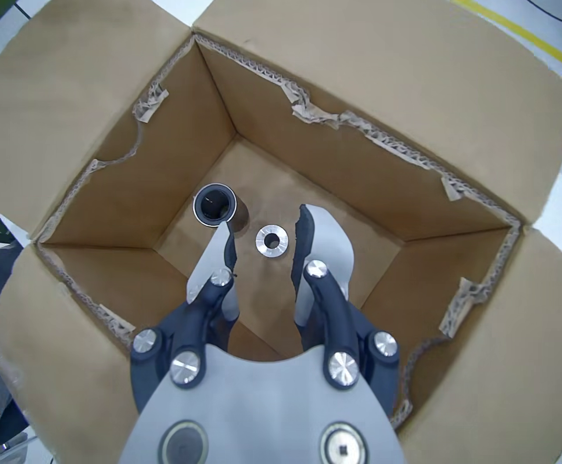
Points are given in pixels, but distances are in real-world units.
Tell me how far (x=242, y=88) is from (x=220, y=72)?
0.026 m

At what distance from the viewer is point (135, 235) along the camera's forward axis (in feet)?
0.848

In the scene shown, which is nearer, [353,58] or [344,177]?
[353,58]

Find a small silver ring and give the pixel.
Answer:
(272, 240)

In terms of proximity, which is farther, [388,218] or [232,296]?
[388,218]

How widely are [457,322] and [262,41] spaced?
24.4 cm

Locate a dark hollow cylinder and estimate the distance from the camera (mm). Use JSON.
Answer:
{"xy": [214, 210], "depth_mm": 259}

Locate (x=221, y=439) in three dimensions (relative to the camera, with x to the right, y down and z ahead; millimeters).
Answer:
(-11, 47, 43)

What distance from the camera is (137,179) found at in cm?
21.2

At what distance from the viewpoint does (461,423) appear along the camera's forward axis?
10.8 cm

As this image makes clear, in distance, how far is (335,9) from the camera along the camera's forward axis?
0.489 feet

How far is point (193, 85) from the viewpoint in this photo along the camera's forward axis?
0.200 meters

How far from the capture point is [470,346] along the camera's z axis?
0.114 m

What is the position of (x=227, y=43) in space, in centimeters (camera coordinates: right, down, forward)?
(-3.6, -14.8, 16.3)

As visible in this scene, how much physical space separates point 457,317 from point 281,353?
0.676ft

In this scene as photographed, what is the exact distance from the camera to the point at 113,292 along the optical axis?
17.3 cm

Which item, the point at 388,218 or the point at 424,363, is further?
the point at 388,218

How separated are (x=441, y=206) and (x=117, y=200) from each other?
0.297 m

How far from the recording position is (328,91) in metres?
0.146

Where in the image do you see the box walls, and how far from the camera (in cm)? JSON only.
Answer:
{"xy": [351, 176], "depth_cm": 21.3}
